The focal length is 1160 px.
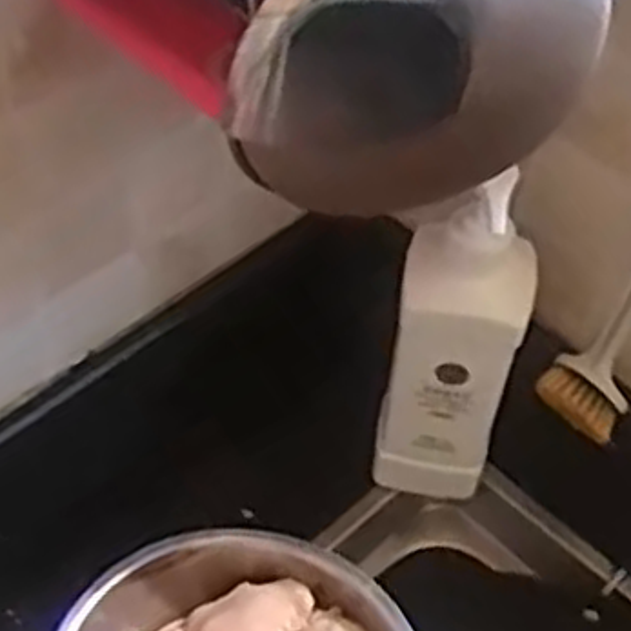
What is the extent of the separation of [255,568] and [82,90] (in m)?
0.279

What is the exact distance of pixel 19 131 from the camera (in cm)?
62.6

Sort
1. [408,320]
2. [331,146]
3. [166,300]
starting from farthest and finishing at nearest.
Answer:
1. [166,300]
2. [408,320]
3. [331,146]

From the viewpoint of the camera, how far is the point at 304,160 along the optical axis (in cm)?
48.2

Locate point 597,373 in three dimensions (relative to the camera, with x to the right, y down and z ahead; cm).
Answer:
(18.7, 3.9, 77.0)

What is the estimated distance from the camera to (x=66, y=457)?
0.785 meters

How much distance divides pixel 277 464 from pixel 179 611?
0.282 metres

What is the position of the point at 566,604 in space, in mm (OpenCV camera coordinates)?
(182, 210, 828)

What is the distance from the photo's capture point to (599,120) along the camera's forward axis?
721mm

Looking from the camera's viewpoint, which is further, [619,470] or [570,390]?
[619,470]

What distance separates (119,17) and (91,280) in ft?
0.811

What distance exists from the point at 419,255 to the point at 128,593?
11.42 inches

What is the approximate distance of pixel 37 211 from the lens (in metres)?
0.671

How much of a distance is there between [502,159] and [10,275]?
0.304m

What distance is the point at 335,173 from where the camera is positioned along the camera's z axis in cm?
49.5

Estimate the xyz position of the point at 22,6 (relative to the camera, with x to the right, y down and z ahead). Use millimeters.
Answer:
(-140, -147, 568)

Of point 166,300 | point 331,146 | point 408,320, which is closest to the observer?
point 331,146

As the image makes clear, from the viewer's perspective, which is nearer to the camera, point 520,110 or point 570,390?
point 520,110

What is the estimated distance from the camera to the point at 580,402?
0.776m

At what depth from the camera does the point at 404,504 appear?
876 mm

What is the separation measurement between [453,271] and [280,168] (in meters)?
0.249

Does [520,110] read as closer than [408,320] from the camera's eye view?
Yes

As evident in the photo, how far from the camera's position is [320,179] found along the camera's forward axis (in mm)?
496
